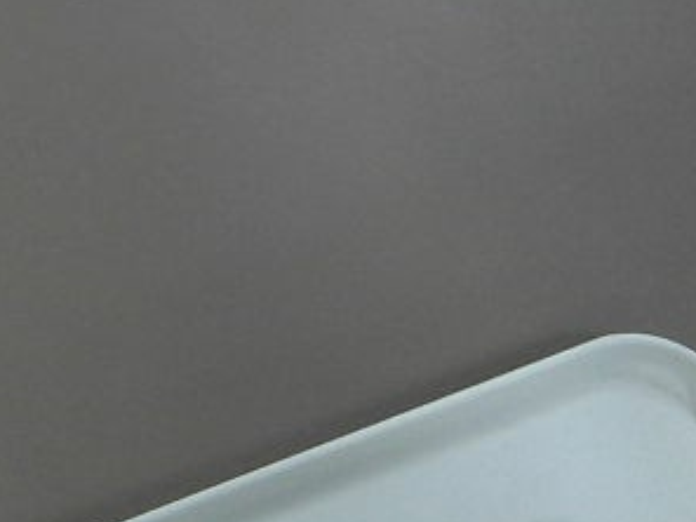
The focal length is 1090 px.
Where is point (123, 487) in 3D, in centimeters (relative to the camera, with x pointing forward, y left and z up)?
(31.4, 6.4, -6.4)

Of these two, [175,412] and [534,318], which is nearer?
[175,412]

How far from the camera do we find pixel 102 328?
32.8cm

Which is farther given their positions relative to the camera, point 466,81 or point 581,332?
point 466,81

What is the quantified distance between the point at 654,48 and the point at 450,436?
0.155m

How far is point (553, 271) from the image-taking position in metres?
0.350

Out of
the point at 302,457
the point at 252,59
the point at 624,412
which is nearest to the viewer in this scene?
the point at 302,457

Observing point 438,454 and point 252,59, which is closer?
point 438,454

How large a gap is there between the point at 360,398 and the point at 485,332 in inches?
1.73

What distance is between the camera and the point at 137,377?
0.324m

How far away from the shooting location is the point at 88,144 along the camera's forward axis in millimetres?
345

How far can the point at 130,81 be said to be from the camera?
353 millimetres

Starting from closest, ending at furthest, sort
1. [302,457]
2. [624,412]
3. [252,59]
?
[302,457] < [624,412] < [252,59]

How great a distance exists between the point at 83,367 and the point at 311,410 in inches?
2.69

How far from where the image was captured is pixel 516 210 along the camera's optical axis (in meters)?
0.355

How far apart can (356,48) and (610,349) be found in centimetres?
12.7

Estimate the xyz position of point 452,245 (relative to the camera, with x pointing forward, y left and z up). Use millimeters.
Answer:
(349, -33, 5)

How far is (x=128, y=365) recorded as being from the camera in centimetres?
32.5

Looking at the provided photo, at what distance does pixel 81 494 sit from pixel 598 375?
156 mm

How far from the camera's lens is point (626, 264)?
1.160ft

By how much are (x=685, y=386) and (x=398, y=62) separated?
13.7 centimetres

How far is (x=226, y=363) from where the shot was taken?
0.329 m

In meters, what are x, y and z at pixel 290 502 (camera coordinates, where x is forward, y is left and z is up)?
(0.317, 0.017, -0.068)
